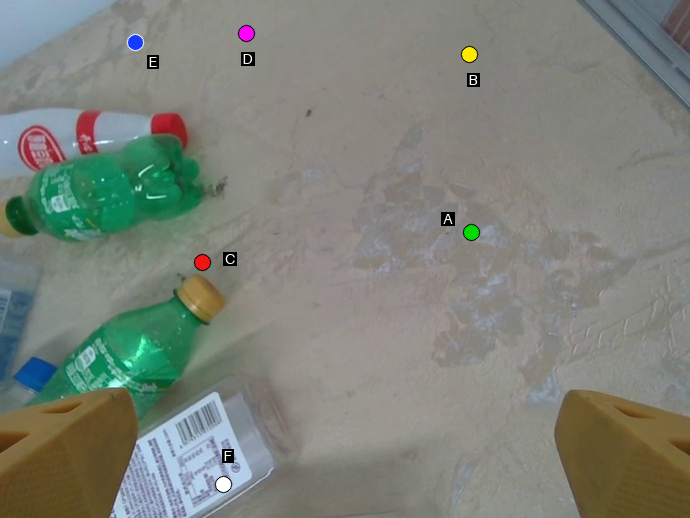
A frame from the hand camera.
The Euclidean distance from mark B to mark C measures twenty-six centimetres.
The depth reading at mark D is thirty-eight centimetres.
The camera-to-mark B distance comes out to thirty-two centimetres.
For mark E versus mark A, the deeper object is mark E.
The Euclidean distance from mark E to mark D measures twelve centimetres.
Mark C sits thirty-two centimetres from the camera.
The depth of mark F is twenty-three centimetres.
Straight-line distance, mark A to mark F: twenty-one centimetres.
